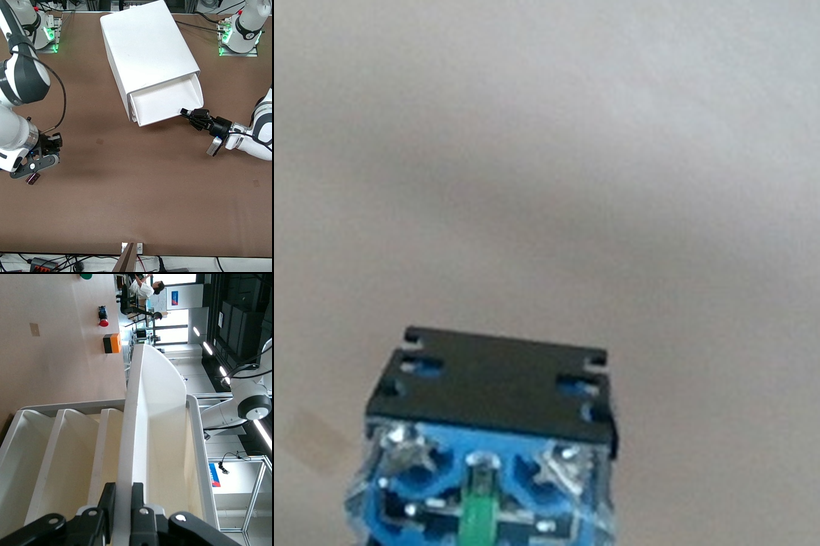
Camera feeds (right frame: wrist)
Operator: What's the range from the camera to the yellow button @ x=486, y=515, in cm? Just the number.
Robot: 12.6
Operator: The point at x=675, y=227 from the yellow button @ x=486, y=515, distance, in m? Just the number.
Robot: 0.298
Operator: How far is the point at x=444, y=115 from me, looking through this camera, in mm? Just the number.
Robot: 415
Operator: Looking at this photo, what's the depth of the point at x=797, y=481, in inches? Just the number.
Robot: 16.8
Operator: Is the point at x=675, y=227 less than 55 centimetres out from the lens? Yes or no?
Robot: Yes.
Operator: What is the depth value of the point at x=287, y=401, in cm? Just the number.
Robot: 44.6
